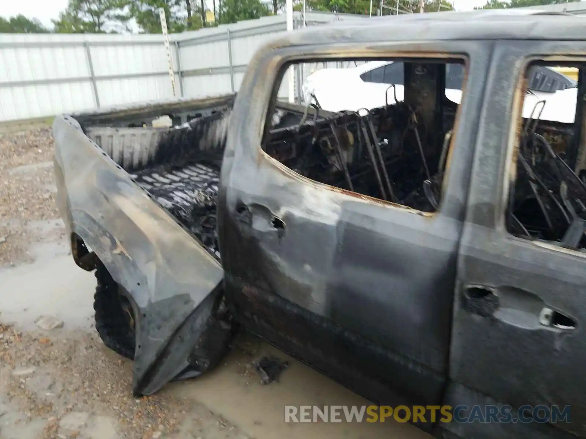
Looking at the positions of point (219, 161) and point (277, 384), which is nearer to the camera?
point (277, 384)

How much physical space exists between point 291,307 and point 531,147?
145cm

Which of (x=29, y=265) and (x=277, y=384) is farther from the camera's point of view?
(x=29, y=265)

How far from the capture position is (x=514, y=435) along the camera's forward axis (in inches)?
55.2

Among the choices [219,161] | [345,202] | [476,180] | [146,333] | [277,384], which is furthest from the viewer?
[219,161]

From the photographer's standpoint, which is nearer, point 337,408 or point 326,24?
point 326,24

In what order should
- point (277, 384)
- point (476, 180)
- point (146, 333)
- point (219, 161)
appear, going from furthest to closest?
point (219, 161) → point (277, 384) → point (146, 333) → point (476, 180)

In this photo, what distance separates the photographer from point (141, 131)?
305cm

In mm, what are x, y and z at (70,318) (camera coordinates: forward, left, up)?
(3135, 1531, -682)

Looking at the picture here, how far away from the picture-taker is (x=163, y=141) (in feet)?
10.6

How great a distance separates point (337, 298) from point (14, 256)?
11.4ft

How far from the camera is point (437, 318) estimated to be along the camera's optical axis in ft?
4.72

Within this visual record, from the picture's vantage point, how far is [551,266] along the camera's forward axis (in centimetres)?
121

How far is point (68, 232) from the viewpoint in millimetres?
2572

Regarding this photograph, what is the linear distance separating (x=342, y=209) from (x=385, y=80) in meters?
5.38

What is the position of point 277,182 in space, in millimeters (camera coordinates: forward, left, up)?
(1805, 62, 146)

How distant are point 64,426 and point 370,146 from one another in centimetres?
220

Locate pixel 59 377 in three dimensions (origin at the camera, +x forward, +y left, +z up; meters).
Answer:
(2.58, 1.32, -0.90)

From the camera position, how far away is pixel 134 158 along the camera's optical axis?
10.2 ft

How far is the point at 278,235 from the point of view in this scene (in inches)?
70.9

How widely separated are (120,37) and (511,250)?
1251 cm

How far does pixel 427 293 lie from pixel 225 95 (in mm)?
2899

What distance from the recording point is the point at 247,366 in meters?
2.69
